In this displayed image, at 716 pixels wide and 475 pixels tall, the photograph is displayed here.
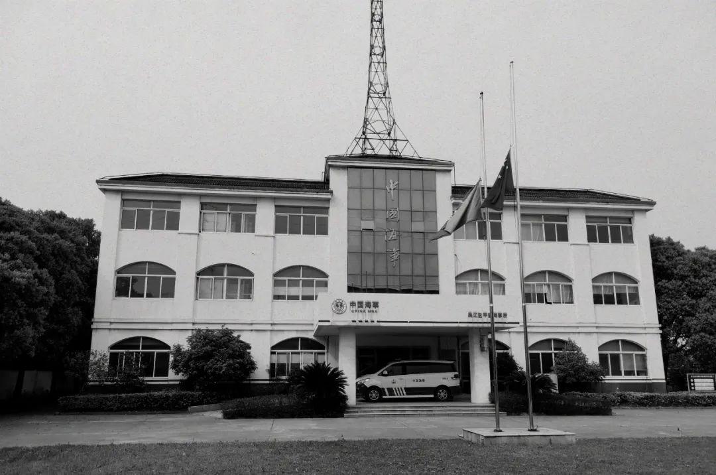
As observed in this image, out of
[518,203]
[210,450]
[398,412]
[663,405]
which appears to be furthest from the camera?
[663,405]

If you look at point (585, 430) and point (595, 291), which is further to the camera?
point (595, 291)

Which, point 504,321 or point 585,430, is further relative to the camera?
point 504,321

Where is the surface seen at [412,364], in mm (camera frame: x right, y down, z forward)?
(1979, 4594, 22141)

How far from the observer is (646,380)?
2609cm

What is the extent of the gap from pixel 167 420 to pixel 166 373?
19.3 feet

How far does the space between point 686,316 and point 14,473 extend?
1070 inches

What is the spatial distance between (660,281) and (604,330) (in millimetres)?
4552

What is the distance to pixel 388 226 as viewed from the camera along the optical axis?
26.0m

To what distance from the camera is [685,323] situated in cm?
2697

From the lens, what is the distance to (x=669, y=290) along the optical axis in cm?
2808

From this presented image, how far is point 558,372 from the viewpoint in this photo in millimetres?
24594

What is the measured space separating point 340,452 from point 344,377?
8832 mm

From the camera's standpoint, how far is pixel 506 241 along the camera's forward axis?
2702 centimetres

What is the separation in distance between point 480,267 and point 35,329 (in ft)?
56.0

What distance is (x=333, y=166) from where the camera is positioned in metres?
26.6

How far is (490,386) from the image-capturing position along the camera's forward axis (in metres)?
21.5

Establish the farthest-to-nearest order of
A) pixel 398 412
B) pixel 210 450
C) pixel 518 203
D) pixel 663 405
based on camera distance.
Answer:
1. pixel 663 405
2. pixel 398 412
3. pixel 518 203
4. pixel 210 450

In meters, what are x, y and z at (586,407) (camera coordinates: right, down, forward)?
(7.14, 5.30, 19.14)

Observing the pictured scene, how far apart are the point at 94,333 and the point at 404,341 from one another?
481 inches

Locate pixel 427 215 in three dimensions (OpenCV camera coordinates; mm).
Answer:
(3013, -928, 26359)

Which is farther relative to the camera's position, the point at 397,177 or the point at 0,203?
the point at 397,177

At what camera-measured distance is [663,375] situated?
85.8ft
